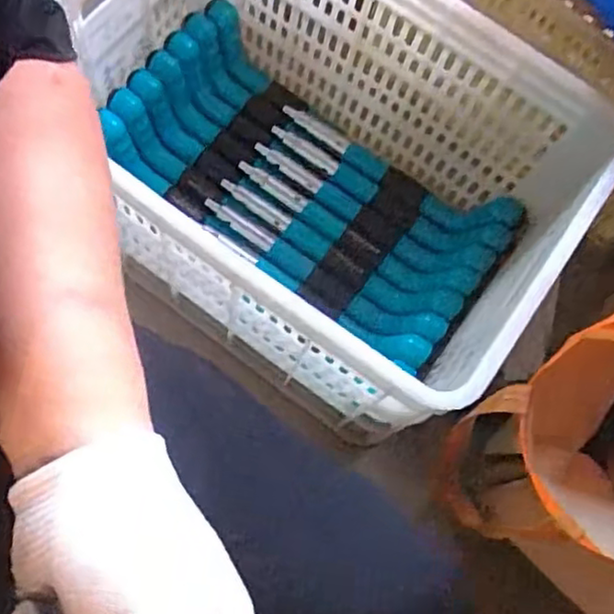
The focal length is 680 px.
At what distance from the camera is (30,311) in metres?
0.248

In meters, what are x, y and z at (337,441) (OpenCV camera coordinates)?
(0.033, 0.153, 0.772)

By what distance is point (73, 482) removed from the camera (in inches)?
8.87

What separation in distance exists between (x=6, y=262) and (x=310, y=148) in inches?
26.79

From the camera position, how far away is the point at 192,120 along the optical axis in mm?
860

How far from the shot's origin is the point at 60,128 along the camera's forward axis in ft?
0.905

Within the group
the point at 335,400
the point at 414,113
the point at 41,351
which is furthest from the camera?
the point at 414,113

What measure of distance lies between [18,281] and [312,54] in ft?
2.227

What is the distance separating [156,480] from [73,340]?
0.202 feet

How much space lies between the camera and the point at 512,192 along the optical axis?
0.844 meters

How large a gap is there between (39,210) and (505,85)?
595mm

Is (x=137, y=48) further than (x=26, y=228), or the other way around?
(x=137, y=48)

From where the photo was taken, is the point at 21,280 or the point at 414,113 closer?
the point at 21,280

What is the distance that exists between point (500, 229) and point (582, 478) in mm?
341

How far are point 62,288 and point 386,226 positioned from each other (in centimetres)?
65.0

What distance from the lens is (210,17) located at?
2.752 ft

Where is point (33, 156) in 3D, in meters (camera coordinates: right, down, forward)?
(-0.108, -0.059, 0.262)

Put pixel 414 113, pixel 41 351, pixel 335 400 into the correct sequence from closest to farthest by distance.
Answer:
pixel 41 351 < pixel 335 400 < pixel 414 113

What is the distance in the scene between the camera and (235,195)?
0.863 meters

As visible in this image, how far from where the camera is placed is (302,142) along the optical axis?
89.4cm

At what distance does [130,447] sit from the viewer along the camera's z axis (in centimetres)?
23.6

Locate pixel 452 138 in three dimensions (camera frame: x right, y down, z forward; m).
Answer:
(0.171, -0.200, 0.827)

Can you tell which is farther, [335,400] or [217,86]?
[217,86]
